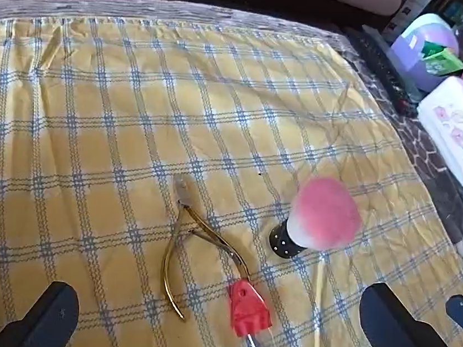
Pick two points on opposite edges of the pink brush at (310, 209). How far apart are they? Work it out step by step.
True size ≈ 4.2 cm
Edge pixels: (305, 183), (319, 249)
Apparent size = √((319 − 305)² + (249 − 183)²) = 67 px
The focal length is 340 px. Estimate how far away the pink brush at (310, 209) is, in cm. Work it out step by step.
Distance = focal length × true size / apparent size = 340 × 4.2 / 67 = 21.3 cm
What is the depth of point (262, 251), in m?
0.24
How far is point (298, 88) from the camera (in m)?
0.36
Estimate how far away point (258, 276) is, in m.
0.23
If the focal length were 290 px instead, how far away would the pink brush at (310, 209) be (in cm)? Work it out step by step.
Distance = focal length × true size / apparent size = 290 × 4.2 / 67 = 18.2 cm
